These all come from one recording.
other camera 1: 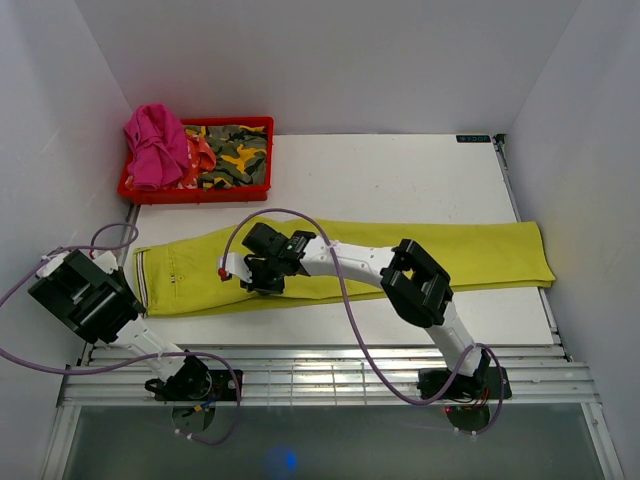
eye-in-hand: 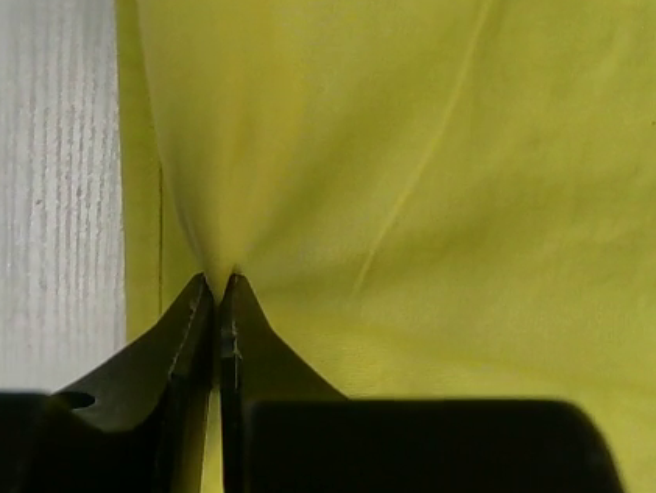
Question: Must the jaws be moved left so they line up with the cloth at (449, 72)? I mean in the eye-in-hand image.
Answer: no

